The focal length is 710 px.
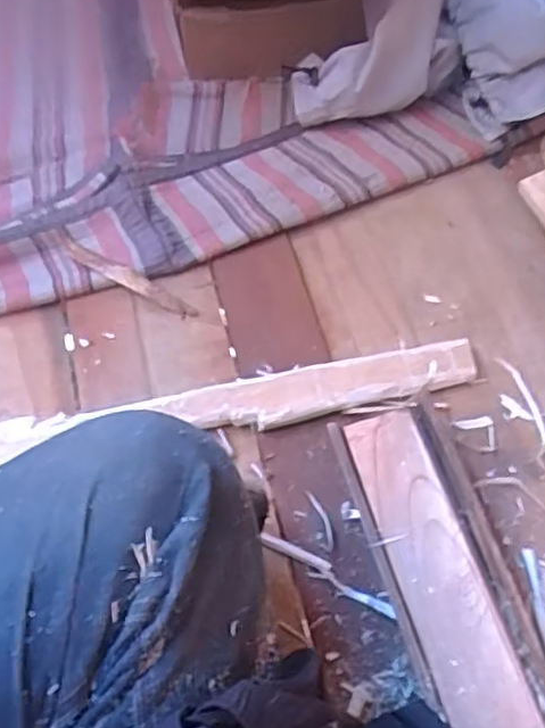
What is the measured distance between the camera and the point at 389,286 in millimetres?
720

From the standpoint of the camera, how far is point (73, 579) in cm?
33.6

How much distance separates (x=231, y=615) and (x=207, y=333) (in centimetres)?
36.8

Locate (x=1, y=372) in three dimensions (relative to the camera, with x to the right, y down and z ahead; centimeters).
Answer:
(-24.6, 0.9, 67.7)

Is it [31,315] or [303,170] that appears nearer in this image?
[31,315]

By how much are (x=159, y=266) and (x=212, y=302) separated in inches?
2.58

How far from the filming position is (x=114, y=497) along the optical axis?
1.144 ft

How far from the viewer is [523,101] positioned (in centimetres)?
82.2

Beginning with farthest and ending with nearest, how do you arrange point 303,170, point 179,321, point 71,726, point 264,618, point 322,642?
1. point 303,170
2. point 179,321
3. point 322,642
4. point 264,618
5. point 71,726

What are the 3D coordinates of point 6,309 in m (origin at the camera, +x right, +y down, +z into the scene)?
(-0.253, -0.051, 0.709)

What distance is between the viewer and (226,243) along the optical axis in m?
0.739

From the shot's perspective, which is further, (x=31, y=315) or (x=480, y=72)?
(x=480, y=72)

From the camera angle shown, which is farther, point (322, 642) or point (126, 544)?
point (322, 642)

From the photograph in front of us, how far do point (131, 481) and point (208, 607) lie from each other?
7.3 centimetres

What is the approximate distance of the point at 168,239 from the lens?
28.87 inches

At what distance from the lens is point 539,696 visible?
1.490 feet

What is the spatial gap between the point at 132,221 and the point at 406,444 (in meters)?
0.367

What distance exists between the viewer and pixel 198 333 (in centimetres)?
69.5

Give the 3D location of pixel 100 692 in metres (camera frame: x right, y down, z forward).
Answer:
(-0.079, 0.152, 0.332)

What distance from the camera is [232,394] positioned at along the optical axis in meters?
0.626

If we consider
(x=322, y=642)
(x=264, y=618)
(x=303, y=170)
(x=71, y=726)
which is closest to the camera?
(x=71, y=726)

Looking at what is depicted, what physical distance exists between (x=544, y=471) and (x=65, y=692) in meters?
0.432

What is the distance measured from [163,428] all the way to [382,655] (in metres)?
0.274
